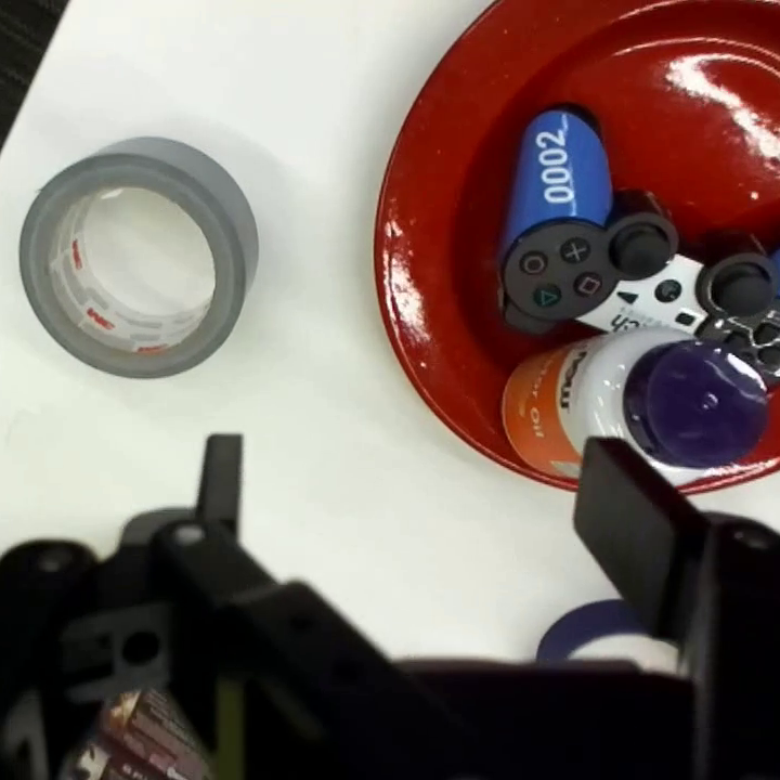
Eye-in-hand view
From which side should air be blown at the red plate at (778, 106) to move it toward the photo's middle, right or left? Answer: right
Sorting the image centre and the grey tape by x descending, which comes first, the object or the centre? Answer: the centre
If y grows downward from the top of the photo, does the purple cap at (697, 391) have a bigger y than the game controller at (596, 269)? Answer: yes
If you rescaled a life-size picture of the purple cap at (697, 391) to the real size of the grey tape, would it get bigger? Answer: yes
Cropping away the half of the image without the grey tape, which half would be kept, left or right? Answer: left
At the same range, which of the grey tape or the purple cap at (697, 391) would return more points to a depth camera? Answer: the grey tape
